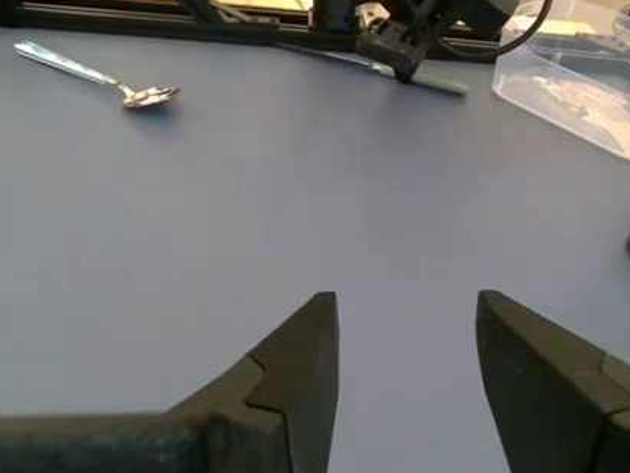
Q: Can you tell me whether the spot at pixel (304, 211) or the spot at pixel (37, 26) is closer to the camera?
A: The spot at pixel (304, 211)
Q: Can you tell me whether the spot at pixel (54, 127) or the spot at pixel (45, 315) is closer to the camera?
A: The spot at pixel (45, 315)
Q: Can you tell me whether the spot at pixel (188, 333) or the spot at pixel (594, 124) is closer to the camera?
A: The spot at pixel (188, 333)
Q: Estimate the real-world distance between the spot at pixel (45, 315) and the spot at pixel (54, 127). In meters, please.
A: 0.202 meters
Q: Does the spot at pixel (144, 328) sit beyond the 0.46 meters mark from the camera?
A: No
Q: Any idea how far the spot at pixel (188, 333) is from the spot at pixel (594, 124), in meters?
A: 0.415 meters
